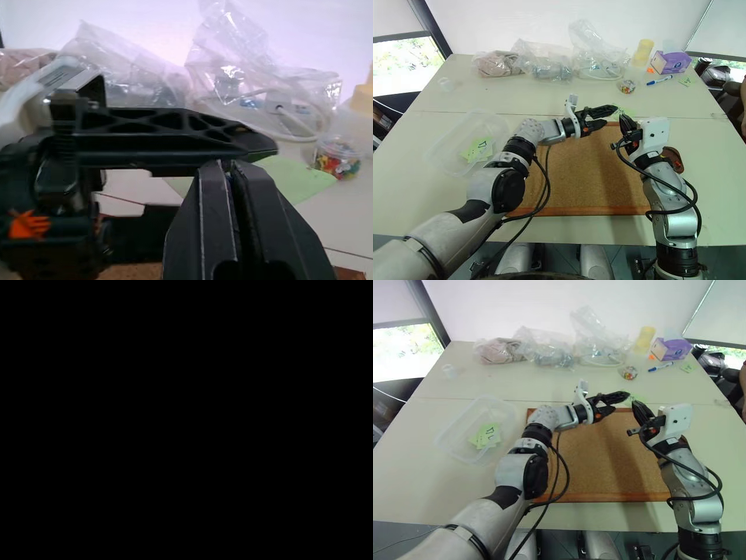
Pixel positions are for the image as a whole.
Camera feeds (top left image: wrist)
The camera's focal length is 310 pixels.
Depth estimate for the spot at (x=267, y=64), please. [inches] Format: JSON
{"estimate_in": 18.3}

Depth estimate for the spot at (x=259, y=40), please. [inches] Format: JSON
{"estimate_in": 18.6}

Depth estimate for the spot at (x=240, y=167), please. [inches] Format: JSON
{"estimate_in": 3.3}

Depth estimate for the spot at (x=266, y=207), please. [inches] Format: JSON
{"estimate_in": 2.6}

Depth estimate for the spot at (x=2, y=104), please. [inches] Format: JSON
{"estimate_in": 5.0}

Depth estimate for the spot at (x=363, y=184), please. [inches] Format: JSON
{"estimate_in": 14.1}

